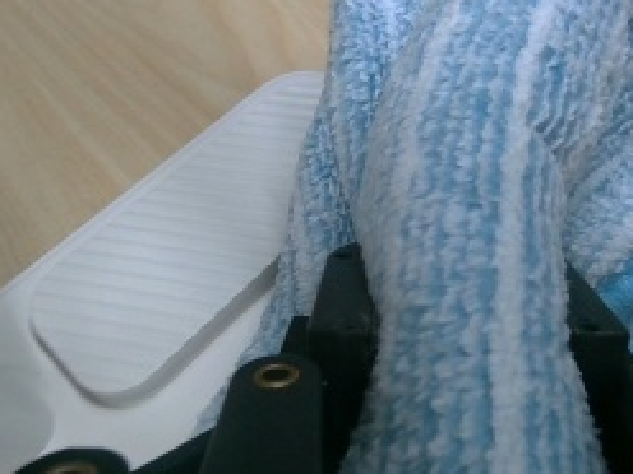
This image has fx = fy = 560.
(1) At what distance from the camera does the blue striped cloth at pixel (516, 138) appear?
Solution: Around 2.8 in.
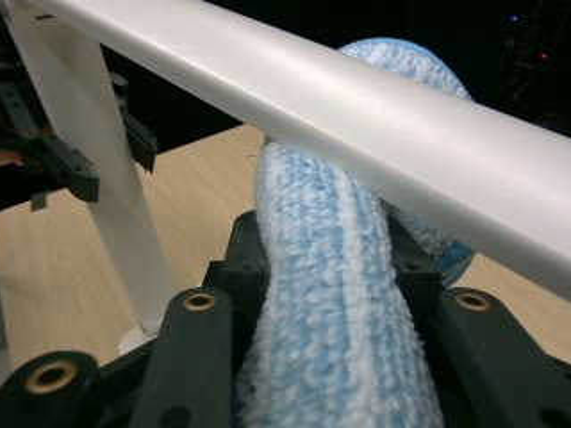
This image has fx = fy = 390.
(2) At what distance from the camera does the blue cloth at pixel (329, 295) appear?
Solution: Around 2.7 in.
